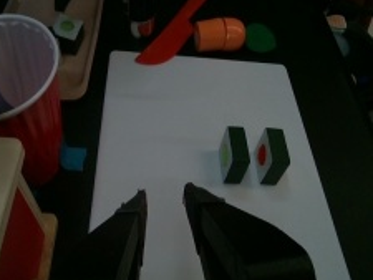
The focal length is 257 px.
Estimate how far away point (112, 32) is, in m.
0.375
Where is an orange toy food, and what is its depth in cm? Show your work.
Position in the image: (223, 32)
Edge pixels: (193, 33), (246, 33)
Apparent span = 246 - 193 = 53 px
Physical span ≈ 7.4 cm
Depth = focal length × physical span / apparent span = 257 × 7.4 / 53 = 35.9 cm
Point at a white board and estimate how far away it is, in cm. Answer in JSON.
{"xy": [173, 128], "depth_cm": 30.1}
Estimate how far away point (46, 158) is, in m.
0.231
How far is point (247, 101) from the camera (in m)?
0.328
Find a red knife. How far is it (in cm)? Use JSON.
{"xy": [173, 32], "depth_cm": 37.7}
